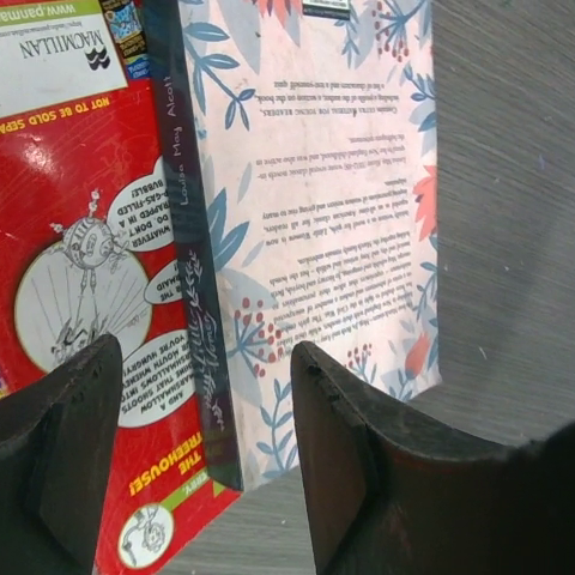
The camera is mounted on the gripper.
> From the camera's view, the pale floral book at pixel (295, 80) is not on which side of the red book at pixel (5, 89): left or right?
Left
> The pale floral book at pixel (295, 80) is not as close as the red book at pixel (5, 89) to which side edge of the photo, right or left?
Left
